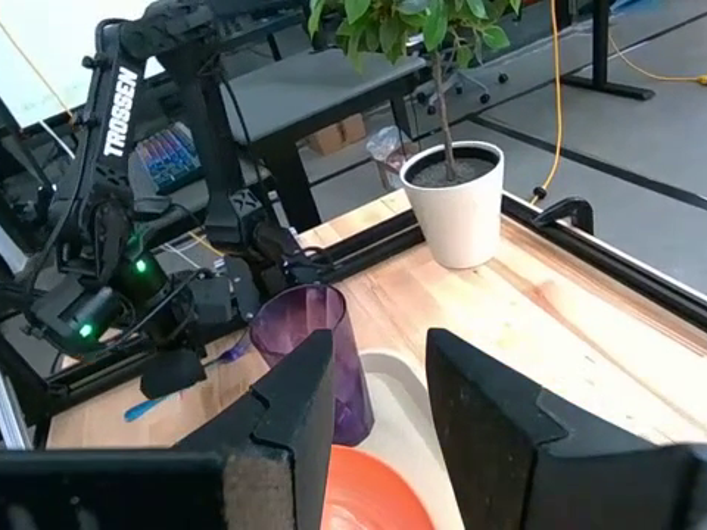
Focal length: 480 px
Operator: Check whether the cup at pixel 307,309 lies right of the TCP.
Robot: No.
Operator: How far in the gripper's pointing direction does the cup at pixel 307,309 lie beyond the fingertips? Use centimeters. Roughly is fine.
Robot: 33 cm.
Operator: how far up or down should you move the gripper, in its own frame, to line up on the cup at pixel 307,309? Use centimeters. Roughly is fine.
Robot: 15 cm down.
